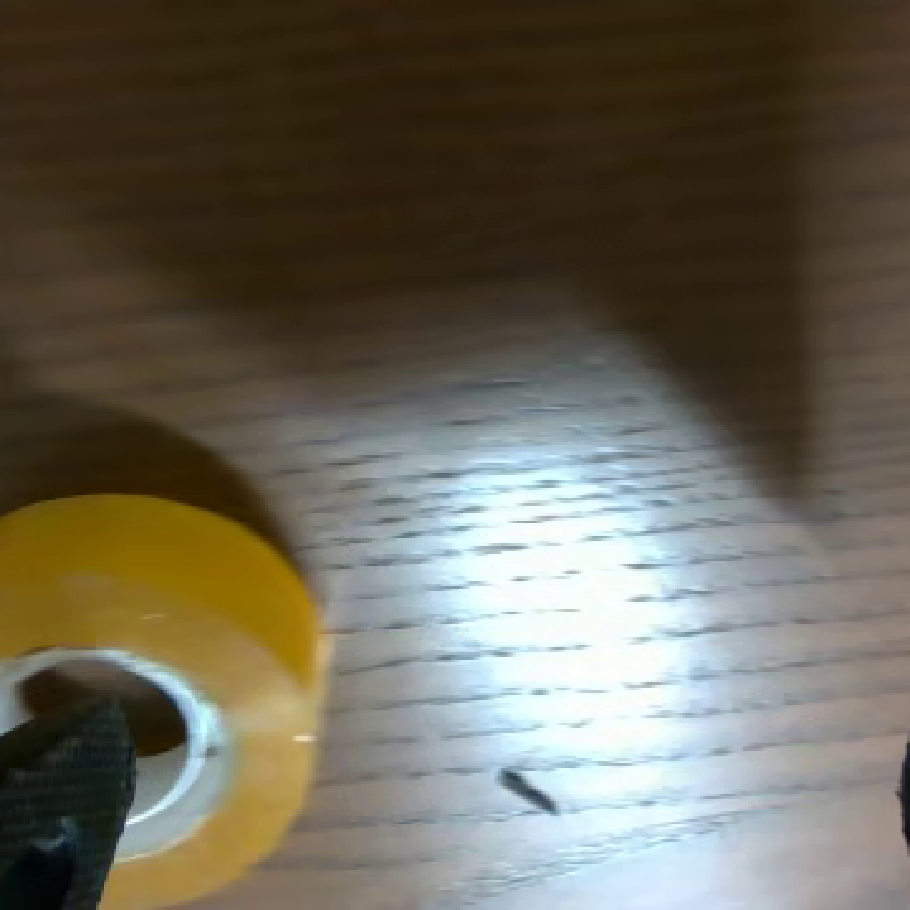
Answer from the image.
1. Is the tape roll at [122, 595] inside 2 centimetres of the manipulator's finger tips?
no
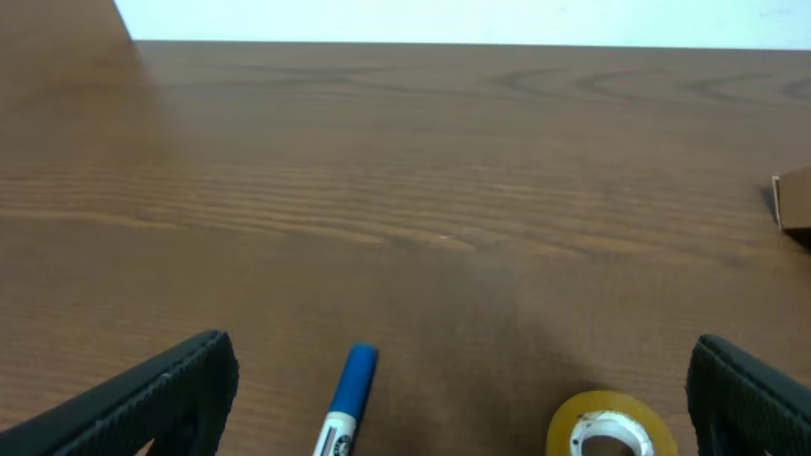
2. Is the tape roll at [607, 413] inside 9 centimetres of the manipulator's finger tips?
no
